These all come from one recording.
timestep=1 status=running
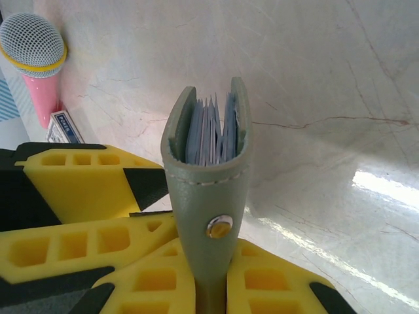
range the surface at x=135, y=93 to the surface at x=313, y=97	14 cm
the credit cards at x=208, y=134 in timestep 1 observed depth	8 cm
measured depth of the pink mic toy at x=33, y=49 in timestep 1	22 cm
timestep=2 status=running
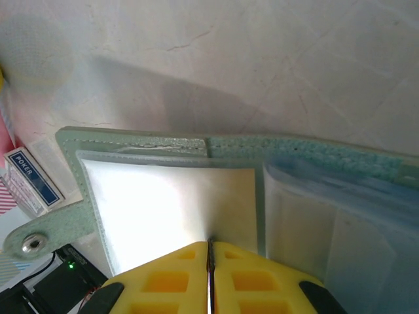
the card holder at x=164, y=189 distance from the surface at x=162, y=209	1 cm
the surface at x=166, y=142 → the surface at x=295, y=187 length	4 cm
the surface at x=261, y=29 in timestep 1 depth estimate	11 cm
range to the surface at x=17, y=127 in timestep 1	60 cm
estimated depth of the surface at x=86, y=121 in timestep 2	13 cm
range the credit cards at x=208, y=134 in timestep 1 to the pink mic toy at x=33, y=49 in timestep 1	22 cm
